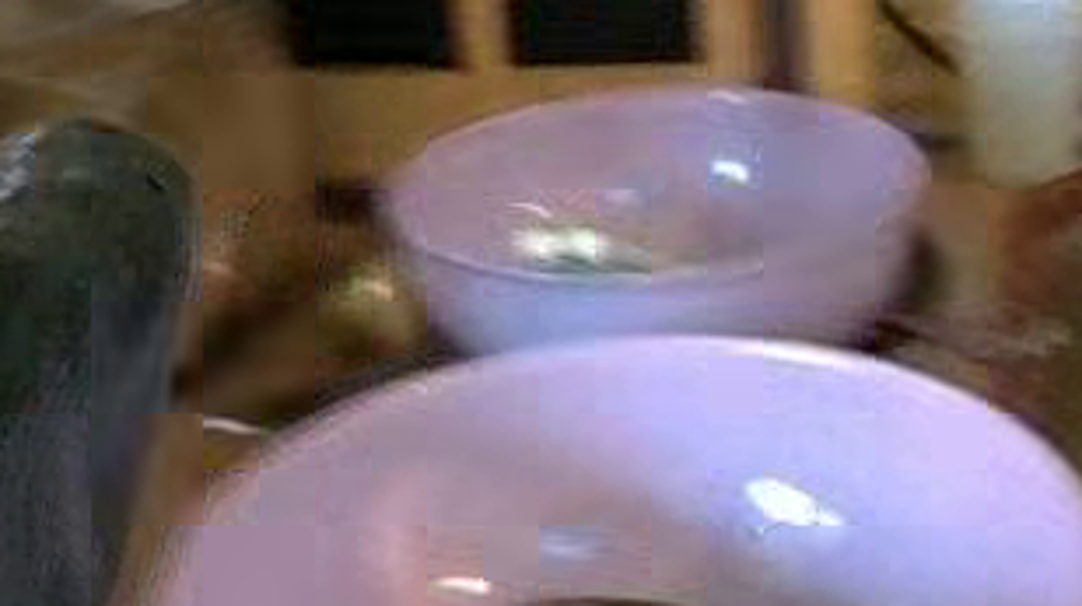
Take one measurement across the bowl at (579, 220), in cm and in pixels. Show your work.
True size: about 13.6 cm
Edges: (390, 226), (912, 210)
Size in pixels = sqrt((912 - 390)^2 + (226 - 210)^2) = 522 px
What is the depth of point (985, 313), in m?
0.429
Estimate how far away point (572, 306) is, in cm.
32.6
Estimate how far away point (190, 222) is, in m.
0.103
